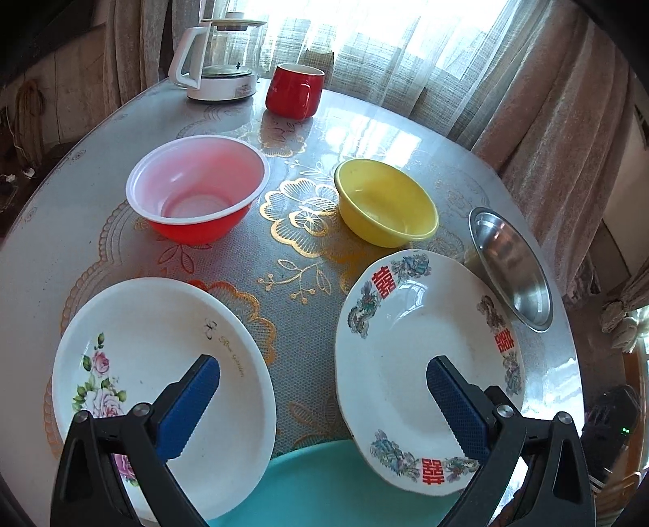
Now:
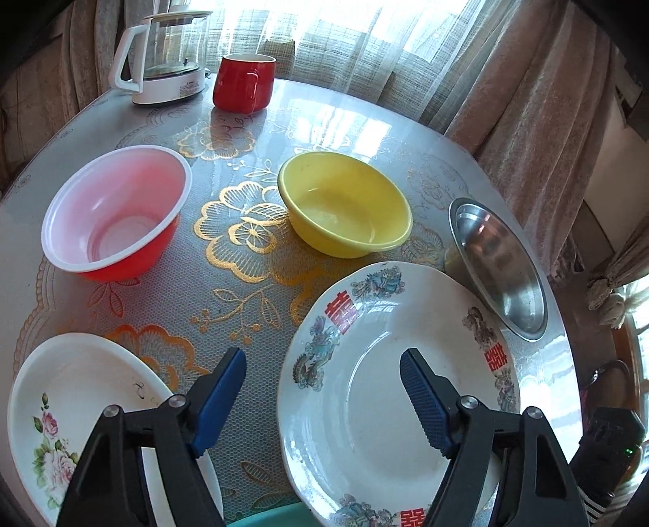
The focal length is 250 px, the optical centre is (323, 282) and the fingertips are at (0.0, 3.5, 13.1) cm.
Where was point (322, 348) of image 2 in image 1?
[368, 306]
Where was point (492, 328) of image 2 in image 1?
[502, 315]
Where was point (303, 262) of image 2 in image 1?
[350, 246]
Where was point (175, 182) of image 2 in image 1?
[251, 169]
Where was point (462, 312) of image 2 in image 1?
[477, 299]
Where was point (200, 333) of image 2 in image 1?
[264, 292]
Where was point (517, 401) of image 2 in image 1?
[523, 381]
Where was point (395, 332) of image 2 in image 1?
[422, 308]
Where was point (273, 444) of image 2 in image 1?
[319, 388]
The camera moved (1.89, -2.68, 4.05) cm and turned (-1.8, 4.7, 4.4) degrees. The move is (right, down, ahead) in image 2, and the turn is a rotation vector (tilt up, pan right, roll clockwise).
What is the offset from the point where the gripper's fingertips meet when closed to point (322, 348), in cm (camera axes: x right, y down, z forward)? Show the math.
Same point in image 1: (368, 306)
Lens distortion: small
Corrected for the turn = (368, 306) rotated by (1.8, -4.7, -4.4) degrees = (348, 295)
Parallax in y = 295 - 348 = -53 px
Pixels from centre = 295 - 282 = 13 px
Depth = (focal length * move down - pixels from centre * move ahead) / parallax = (250 * (-2.68) - 13 * 4.05) / (-53) = (-670 - 52.65) / (-53) = -722.65 / (-53) = 13.6 cm
Right of the camera = (x - centre x) * depth / focal length = (322 - 323) * 13.6 / 250 = -0.1 cm
Down from the camera = (y - centre y) * depth / focal length = (348 - 282) * 13.6 / 250 = 3.6 cm
From the fingertips = (right, down, depth) - fingertips = (-0.1, 3.6, 13.6) - (0.0, 3.5, 13.1) = (-0.1, 0.1, 0.5) cm
Would closing now pinch that exact spot? yes
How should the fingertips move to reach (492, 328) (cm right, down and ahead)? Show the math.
Same point in image 1: (502, 315)
Lens distortion: too large to triangulate
Depth: about 17.5 cm
Right of the camera: about 14.5 cm
Down from the camera: about 3.9 cm
From the fingertips = (right, down, depth) - fingertips = (14.5, 3.9, 17.5) - (0.0, 3.5, 13.1) = (14.5, 0.4, 4.4) cm
Would closing now pinch that exact spot? no
